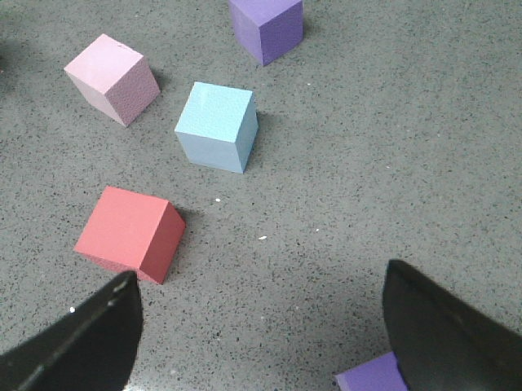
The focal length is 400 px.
[INFO] jaw tips to the purple cube at x=267, y=24 forward along the gripper's axis: 36 centimeters
[INFO] Cam view up-or-down from the tool axis for the purple cube at x=267, y=24: up
